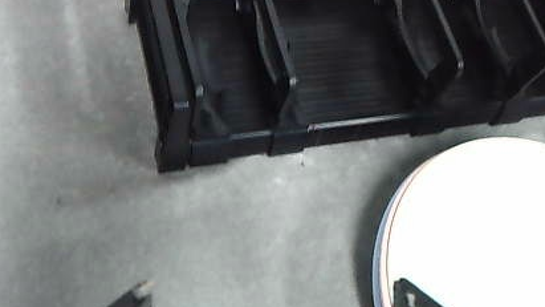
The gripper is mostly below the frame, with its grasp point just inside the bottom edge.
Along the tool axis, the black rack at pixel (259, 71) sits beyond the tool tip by twenty-eight centimetres.
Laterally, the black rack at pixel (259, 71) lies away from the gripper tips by one centimetre to the left.
